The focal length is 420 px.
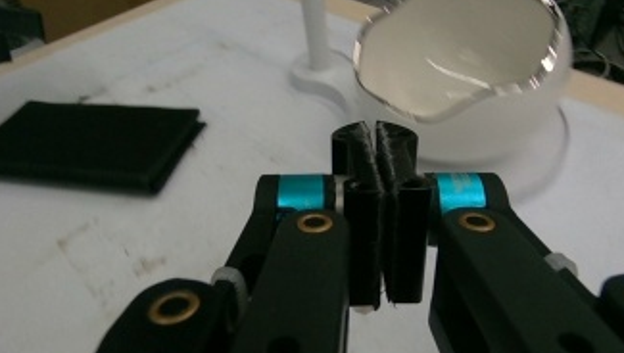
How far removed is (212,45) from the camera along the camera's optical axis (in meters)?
0.49

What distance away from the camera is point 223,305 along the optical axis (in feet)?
0.20

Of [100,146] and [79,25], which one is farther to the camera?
[79,25]

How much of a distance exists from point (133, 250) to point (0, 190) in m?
0.16

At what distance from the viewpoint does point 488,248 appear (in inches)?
2.62

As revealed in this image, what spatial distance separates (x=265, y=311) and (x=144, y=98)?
0.42 meters

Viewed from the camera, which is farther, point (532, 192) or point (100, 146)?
point (100, 146)

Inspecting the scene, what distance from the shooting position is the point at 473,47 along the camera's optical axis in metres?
0.31

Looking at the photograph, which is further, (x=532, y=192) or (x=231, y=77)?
(x=231, y=77)

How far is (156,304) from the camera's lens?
60 millimetres

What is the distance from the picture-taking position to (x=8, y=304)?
0.28 metres

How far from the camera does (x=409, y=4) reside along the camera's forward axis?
0.30 metres

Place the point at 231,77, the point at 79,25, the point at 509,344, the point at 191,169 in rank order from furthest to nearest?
the point at 79,25 → the point at 231,77 → the point at 191,169 → the point at 509,344

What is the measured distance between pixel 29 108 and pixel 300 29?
0.29m

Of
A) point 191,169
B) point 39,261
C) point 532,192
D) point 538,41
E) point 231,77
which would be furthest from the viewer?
point 231,77

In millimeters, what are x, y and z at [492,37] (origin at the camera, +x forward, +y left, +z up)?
(294, -130, 100)

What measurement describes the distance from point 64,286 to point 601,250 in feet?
1.11

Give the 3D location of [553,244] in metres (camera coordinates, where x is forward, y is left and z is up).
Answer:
(0.245, -0.148, -0.042)

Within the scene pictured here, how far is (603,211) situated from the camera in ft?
0.84

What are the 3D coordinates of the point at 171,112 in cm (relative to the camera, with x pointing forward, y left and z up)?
(37.6, 12.3, 5.7)

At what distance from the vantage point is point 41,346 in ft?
0.82

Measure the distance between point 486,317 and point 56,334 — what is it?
274mm

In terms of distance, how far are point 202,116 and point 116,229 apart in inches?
5.24
